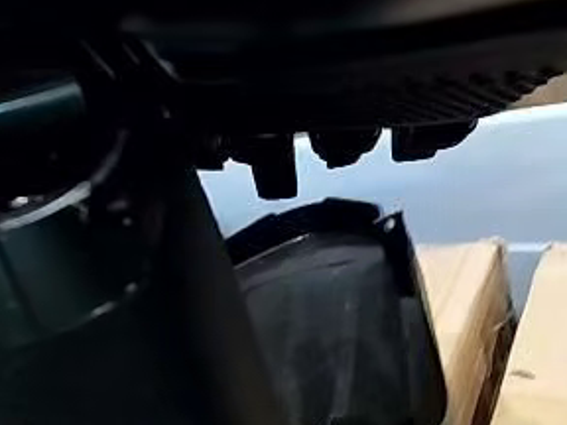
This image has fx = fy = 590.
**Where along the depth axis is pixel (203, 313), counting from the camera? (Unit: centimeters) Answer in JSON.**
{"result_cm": 6.5}

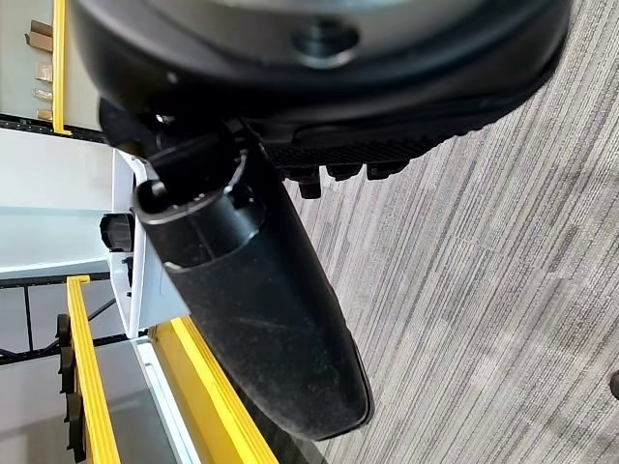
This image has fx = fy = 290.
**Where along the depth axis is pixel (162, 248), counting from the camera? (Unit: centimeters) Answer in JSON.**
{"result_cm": 6.5}

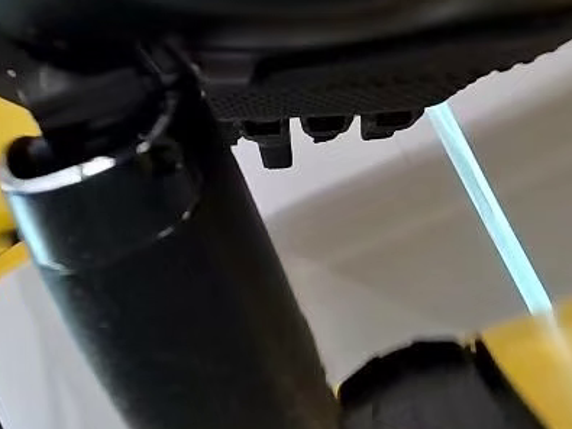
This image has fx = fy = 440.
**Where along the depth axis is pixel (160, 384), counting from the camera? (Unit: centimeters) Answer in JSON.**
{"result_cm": 6.6}

